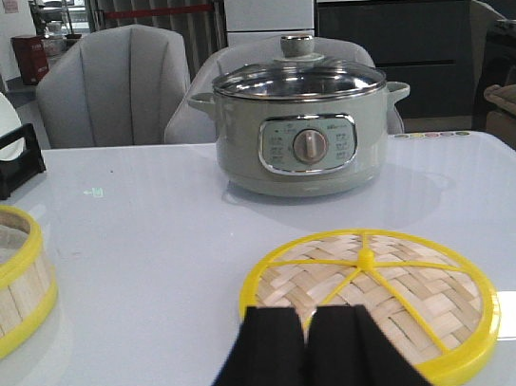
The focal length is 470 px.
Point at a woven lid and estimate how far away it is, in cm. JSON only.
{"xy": [428, 297], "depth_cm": 37.3}
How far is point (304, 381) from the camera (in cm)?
8.9
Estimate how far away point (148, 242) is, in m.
0.539
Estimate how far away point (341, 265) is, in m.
0.407
